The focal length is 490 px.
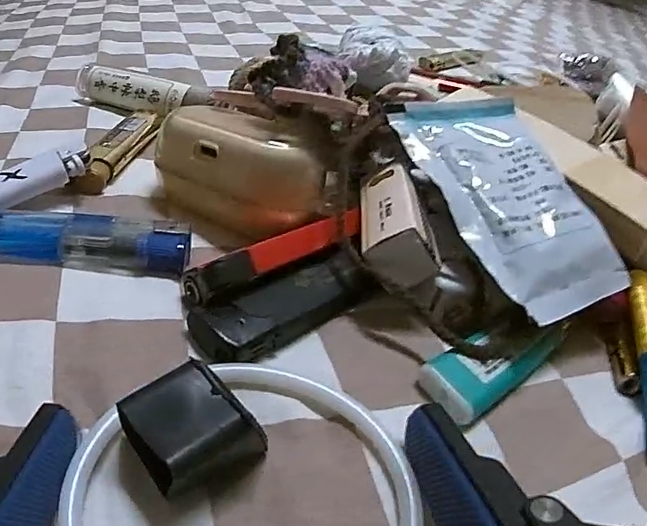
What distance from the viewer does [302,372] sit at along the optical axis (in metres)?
0.134

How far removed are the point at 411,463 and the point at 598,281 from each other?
10.2 centimetres

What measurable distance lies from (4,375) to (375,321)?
0.114 m

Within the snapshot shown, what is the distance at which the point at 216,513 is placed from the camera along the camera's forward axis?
0.096m

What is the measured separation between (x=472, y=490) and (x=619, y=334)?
12.6cm

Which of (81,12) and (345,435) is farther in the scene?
(81,12)

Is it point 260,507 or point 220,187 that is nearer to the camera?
point 260,507

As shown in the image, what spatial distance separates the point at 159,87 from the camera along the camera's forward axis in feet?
0.826

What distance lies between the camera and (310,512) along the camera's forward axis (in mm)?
100

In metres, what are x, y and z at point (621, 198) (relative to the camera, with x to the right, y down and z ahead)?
(0.126, -0.027, 0.174)

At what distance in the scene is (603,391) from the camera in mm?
148

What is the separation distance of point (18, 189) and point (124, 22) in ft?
1.159

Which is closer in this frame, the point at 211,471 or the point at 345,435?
the point at 211,471

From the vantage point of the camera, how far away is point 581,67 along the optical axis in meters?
0.404

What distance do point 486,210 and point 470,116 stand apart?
0.057m

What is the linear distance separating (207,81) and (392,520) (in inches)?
12.34

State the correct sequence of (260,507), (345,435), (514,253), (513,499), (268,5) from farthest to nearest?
(268,5) > (514,253) > (345,435) > (260,507) > (513,499)

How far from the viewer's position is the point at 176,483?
0.086 metres

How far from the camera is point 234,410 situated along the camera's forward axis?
0.317 ft

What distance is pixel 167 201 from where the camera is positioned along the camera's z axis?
19.2cm

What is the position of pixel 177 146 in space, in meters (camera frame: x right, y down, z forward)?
(-0.055, -0.045, 0.177)

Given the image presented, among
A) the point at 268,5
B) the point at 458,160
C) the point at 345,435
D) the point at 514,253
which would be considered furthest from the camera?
the point at 268,5

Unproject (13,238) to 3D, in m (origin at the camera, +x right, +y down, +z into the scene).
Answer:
(-0.109, -0.010, 0.148)
